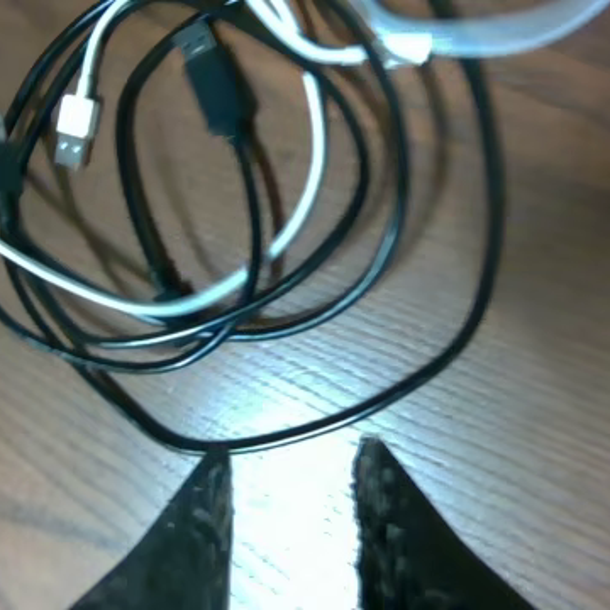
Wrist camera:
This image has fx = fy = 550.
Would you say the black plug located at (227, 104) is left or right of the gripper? Left.
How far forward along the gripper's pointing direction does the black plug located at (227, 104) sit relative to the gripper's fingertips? 4.9 inches.
